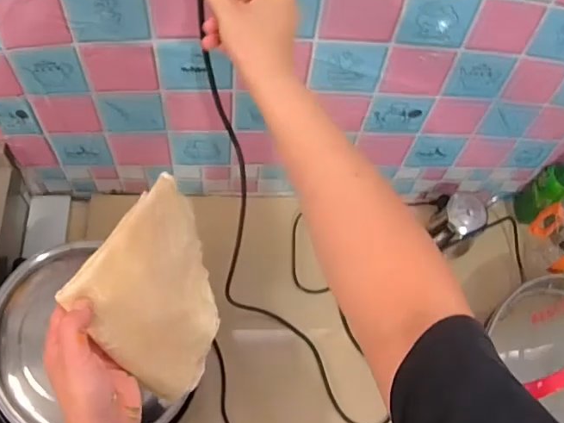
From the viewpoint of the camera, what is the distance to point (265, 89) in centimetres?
41.5

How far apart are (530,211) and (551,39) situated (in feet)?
1.861

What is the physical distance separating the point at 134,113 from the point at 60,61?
0.539ft

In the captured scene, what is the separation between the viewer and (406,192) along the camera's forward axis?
1032mm

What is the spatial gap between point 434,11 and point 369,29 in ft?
0.287

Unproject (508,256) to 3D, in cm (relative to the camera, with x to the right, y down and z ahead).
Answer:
(50.6, 10.0, 109.5)

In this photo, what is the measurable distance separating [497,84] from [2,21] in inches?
27.35

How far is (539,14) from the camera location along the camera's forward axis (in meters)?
0.608

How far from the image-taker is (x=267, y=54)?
421mm

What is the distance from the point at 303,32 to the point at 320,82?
106mm

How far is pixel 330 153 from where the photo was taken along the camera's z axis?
0.394 metres

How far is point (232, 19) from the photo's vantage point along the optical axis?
0.432 metres

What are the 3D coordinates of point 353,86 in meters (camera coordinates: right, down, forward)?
(0.105, -0.175, 0.736)

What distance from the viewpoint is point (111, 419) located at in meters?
0.355

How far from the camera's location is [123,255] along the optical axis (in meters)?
0.402

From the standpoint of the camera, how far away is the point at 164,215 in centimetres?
44.6

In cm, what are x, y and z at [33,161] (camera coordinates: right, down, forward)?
(-43.5, -8.8, 85.6)

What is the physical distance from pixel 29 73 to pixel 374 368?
22.82 inches
